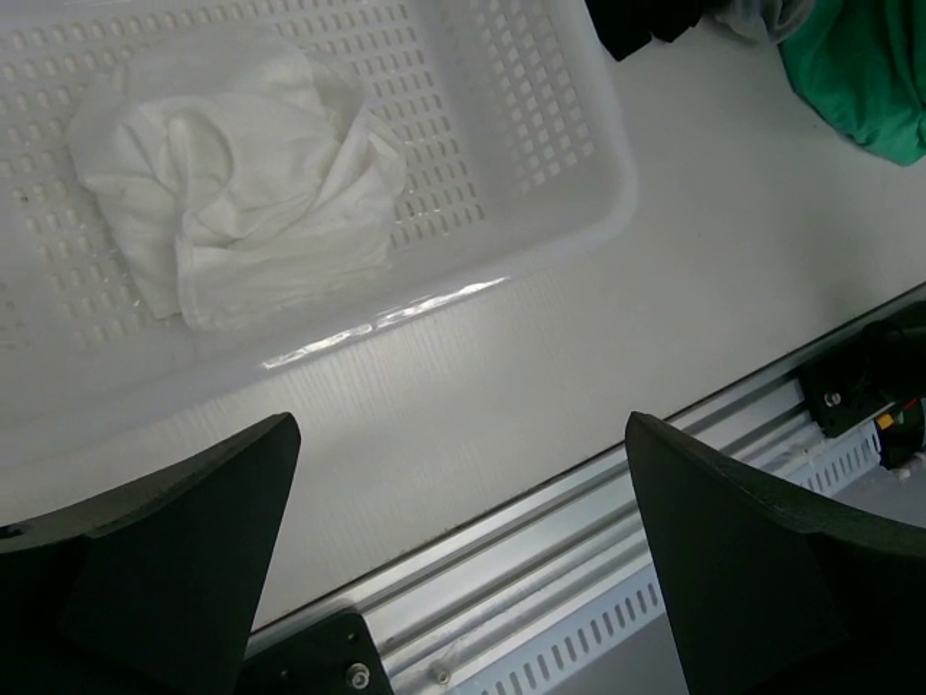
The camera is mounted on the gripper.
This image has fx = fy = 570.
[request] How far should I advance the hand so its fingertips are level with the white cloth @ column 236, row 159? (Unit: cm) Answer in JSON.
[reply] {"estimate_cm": 16.9}
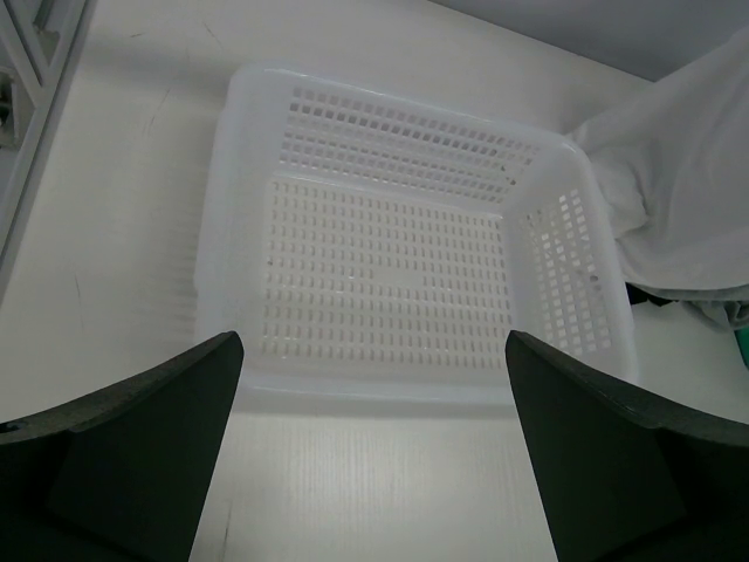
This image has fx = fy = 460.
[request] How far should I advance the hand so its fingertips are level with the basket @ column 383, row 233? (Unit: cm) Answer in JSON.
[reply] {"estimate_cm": 25.1}
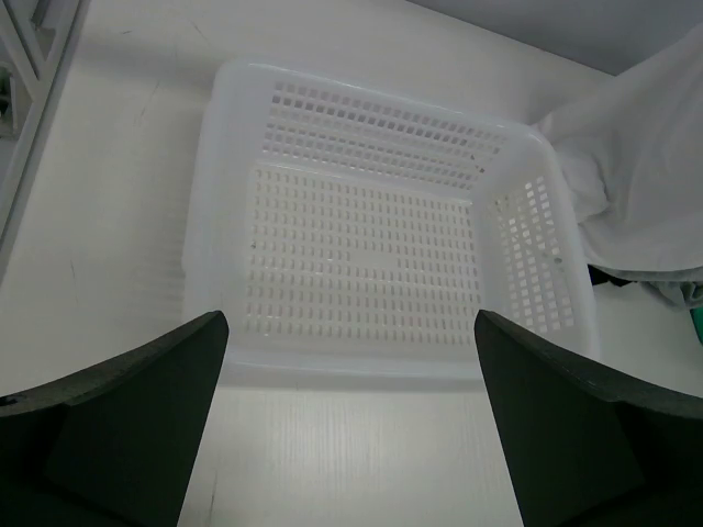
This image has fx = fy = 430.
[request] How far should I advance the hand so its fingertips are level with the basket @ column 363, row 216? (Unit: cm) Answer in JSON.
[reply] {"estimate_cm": 25.4}
